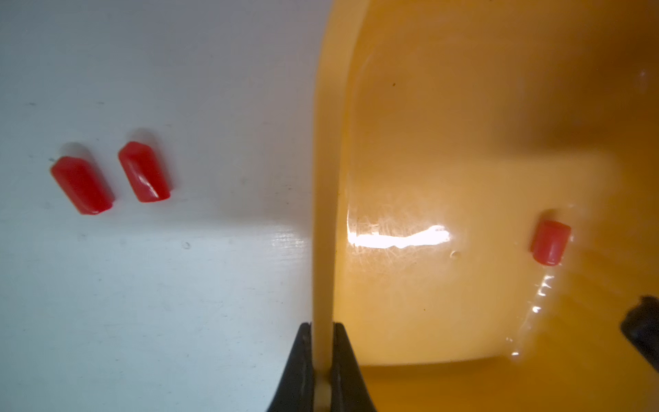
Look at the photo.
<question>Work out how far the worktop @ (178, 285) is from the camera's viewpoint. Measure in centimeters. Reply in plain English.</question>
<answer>Looks like 12.8 centimetres.</answer>
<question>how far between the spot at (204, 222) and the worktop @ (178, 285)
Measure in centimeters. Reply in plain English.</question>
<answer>My estimate is 4.1 centimetres.</answer>
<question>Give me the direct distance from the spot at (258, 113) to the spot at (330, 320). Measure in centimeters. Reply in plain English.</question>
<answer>My estimate is 8.2 centimetres.</answer>
